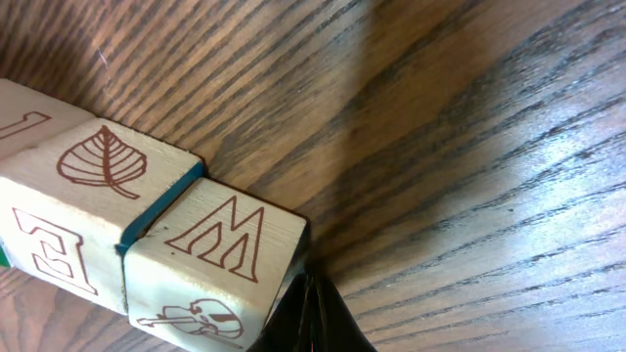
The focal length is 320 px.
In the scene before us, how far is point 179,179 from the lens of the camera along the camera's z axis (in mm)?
73

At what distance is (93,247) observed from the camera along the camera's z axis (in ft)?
0.206

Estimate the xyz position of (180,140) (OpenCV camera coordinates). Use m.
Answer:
(-0.033, -0.009, 0.080)

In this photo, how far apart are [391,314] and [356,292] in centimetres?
1.3

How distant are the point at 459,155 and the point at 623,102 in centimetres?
2.6

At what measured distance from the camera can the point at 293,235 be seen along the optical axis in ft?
0.250

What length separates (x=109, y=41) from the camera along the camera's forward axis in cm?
7.0

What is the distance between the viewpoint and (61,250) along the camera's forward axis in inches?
2.60

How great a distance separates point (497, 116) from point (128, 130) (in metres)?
0.085

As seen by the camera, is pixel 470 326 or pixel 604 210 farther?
pixel 470 326

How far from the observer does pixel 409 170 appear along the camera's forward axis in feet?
0.226

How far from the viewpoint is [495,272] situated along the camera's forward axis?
0.078m

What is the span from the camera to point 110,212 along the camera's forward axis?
61 millimetres

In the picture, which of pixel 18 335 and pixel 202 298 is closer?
pixel 202 298

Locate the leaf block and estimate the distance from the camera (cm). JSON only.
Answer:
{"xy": [102, 171], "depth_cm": 6.8}

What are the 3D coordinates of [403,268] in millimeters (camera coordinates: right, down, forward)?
(25, 25, 85)

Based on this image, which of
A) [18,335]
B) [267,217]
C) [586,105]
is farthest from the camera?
[18,335]

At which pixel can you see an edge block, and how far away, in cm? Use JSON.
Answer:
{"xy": [24, 112], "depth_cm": 7.5}
